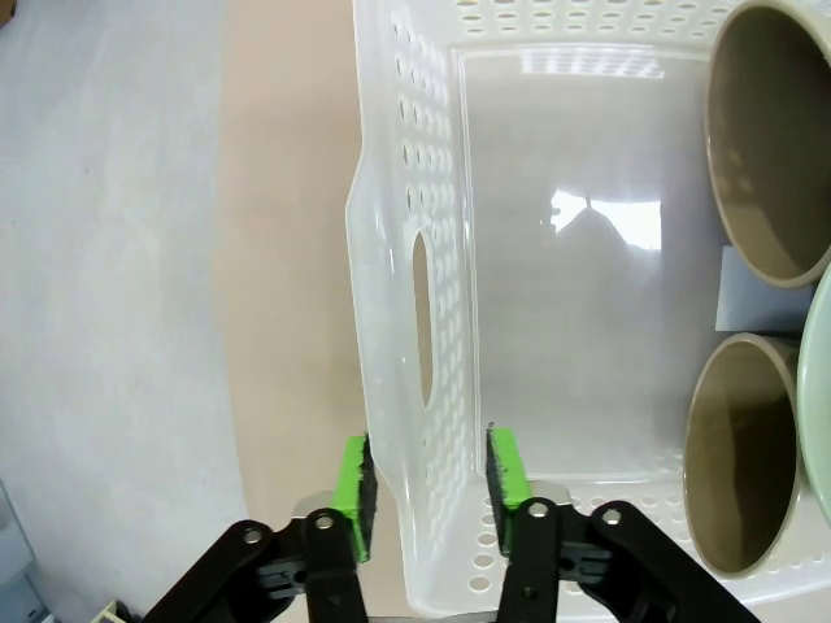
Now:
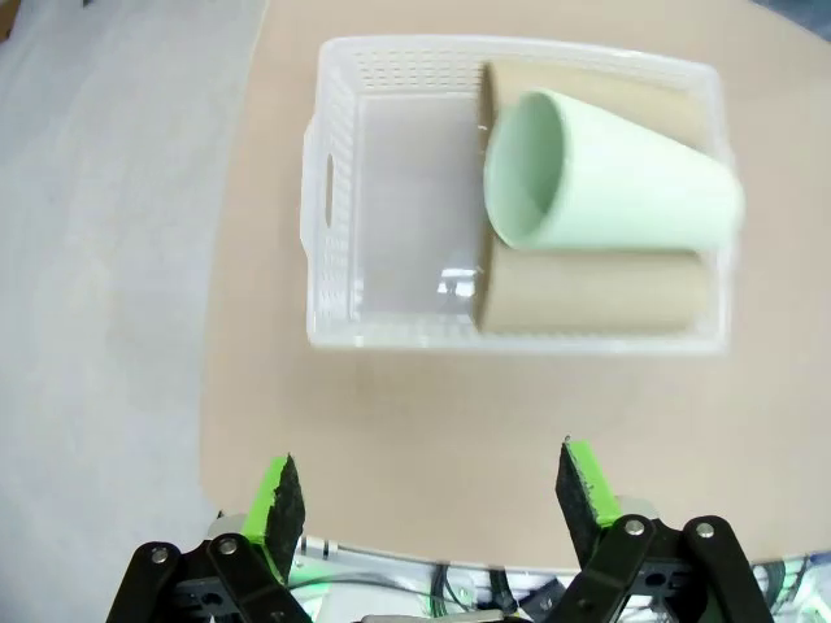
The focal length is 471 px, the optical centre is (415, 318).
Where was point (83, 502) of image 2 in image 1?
[162, 474]
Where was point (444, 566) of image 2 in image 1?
out of view
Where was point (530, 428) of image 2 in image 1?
hidden
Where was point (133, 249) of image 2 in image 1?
[180, 212]
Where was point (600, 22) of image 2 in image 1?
out of view
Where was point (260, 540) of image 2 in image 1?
on the gripper
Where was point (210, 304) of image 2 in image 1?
[239, 430]
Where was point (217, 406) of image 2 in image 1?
hidden
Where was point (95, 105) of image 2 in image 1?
[116, 61]
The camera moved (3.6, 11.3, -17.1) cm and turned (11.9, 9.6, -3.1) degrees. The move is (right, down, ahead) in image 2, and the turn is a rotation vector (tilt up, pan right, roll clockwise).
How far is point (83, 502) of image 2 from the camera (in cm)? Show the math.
Match in image 1: (162, 474)
Lens distortion: too large to triangulate
Depth: about 136.2 cm
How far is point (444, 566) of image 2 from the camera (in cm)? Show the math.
Match in image 1: out of view, so can't triangulate
Depth: about 51.3 cm
